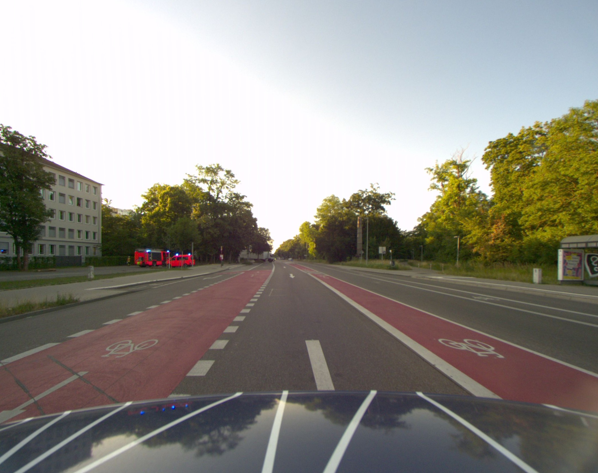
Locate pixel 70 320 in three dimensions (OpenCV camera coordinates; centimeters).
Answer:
(-671, 245, 707)

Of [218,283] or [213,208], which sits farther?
[213,208]

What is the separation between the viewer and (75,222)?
1927 inches

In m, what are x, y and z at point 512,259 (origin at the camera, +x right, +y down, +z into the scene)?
(21.90, 2.50, 27.94)

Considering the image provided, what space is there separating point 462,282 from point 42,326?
21.2 meters

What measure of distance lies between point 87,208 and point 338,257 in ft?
187

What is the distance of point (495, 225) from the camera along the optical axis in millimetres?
30939

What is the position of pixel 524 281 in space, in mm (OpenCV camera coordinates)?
(15270, 3138, 18402)

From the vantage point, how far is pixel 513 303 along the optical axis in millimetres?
10555

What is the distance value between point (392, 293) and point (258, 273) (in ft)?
53.8

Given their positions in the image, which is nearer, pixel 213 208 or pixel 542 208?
pixel 542 208

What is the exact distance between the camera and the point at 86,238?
5147 cm

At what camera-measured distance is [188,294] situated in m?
12.1

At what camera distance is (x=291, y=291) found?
12409 millimetres

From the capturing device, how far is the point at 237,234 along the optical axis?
2169 inches

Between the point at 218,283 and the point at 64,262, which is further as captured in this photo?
the point at 64,262

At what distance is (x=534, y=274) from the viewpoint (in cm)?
1731

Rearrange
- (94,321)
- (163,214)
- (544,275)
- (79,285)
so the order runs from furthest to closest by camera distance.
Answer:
(163,214), (544,275), (79,285), (94,321)

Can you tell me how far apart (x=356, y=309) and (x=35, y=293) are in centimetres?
1418

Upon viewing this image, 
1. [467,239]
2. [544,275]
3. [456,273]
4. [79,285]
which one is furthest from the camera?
[467,239]

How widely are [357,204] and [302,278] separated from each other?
5321 centimetres

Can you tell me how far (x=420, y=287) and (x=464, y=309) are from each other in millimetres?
6862

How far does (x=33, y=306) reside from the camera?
768cm
